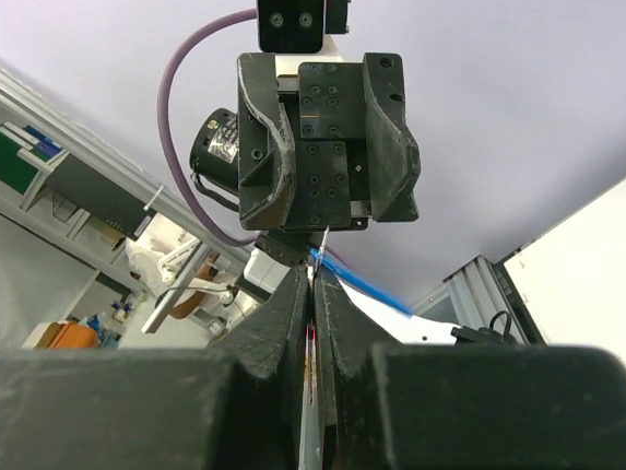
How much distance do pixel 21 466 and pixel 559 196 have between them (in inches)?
33.06

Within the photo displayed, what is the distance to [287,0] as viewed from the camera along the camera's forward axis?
257mm

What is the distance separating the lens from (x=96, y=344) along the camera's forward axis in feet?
7.840

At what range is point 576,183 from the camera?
2.355 ft

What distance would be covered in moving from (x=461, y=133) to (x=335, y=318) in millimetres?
652

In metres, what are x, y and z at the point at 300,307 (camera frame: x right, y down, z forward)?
(-0.003, 0.018, 0.109)

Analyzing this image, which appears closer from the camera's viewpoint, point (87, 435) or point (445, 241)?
point (87, 435)

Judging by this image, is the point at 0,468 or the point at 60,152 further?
the point at 60,152

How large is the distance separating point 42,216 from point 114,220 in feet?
7.608

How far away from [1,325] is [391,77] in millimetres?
2870

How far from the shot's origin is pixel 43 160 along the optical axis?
8.148 feet

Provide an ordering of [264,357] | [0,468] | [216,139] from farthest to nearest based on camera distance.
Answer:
[216,139] > [264,357] > [0,468]

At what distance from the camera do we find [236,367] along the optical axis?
1.62 inches

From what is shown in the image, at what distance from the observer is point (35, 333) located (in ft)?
7.773

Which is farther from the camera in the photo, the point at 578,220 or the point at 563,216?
the point at 563,216

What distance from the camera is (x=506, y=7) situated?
0.574m

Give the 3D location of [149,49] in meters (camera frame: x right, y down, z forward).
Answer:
(-0.242, -0.274, 0.627)

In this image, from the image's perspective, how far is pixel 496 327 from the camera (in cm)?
69.4

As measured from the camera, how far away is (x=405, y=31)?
59.6 cm

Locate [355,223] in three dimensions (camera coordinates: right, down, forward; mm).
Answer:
(25, -7, 249)

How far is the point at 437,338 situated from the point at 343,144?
381mm

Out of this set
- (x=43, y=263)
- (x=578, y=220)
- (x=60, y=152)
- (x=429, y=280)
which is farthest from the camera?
(x=43, y=263)

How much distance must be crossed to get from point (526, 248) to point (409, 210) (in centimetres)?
63.8
